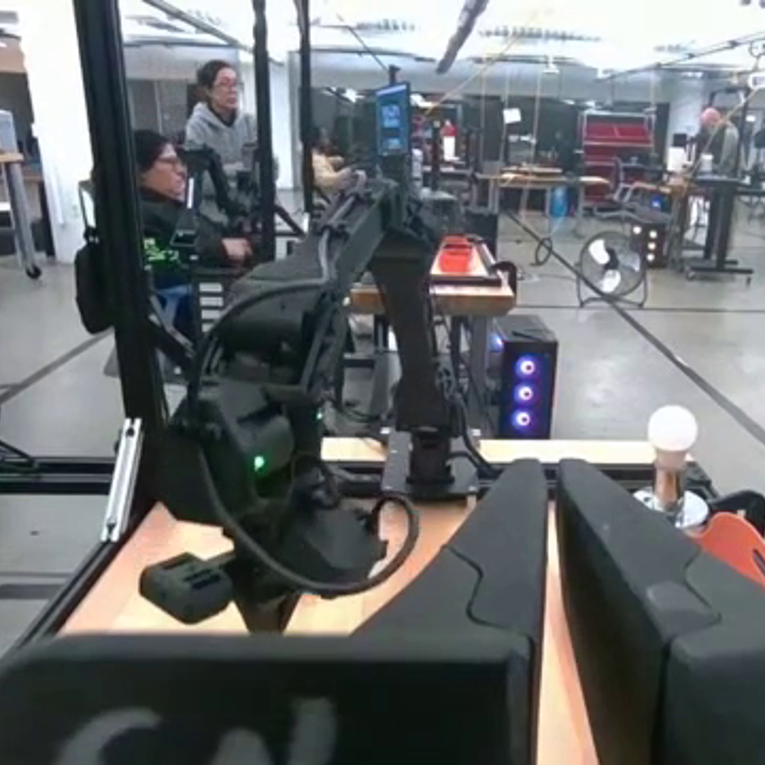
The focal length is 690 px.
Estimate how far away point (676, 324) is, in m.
5.257
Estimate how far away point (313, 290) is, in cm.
45.7
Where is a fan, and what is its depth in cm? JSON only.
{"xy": [608, 258], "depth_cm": 548.5}
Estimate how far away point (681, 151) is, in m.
5.251
